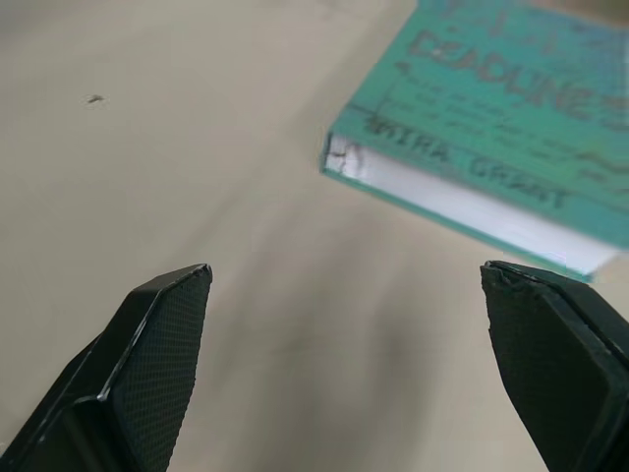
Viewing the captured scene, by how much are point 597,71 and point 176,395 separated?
34.6cm

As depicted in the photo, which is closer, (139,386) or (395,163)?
(139,386)

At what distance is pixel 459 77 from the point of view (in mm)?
252

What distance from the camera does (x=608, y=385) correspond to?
5.7 cm

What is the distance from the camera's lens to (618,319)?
6.5 centimetres

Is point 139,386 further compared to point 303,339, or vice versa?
point 303,339

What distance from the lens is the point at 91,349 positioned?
0.208 ft

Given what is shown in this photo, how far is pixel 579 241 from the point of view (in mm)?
194

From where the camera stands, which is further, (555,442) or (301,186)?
(301,186)

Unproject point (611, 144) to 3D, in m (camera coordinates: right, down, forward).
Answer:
(0.182, -0.055, 0.230)

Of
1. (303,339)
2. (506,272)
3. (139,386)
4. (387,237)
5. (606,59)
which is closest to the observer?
(139,386)

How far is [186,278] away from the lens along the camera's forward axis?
0.285ft

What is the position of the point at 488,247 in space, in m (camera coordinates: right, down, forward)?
(0.100, 0.006, 0.215)

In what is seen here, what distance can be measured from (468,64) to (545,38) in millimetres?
93

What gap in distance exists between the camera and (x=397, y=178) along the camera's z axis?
0.21 m

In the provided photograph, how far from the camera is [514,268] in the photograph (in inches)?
3.39

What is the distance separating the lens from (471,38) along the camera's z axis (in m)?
0.28

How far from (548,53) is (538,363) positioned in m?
0.30

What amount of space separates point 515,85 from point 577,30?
120 mm

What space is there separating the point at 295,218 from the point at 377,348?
82mm

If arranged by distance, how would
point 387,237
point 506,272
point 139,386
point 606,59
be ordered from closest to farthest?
point 139,386 < point 506,272 < point 387,237 < point 606,59

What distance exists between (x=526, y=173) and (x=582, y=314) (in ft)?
0.54

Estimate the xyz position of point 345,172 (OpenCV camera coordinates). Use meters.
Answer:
(0.022, -0.037, 0.224)
